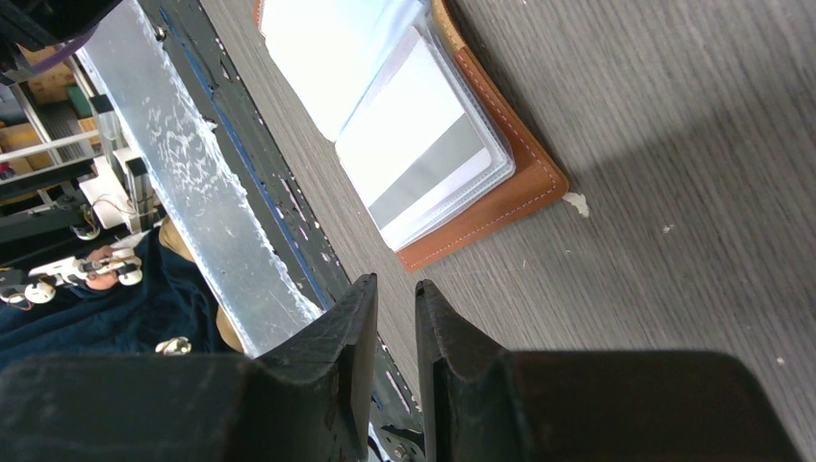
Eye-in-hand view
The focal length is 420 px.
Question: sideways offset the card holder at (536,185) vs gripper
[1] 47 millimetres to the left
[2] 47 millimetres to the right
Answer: 2

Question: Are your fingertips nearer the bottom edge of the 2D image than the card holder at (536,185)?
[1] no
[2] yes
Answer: 2

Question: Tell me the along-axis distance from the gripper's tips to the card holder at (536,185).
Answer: 20 millimetres

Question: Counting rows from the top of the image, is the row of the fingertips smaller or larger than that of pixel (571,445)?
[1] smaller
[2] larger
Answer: 1

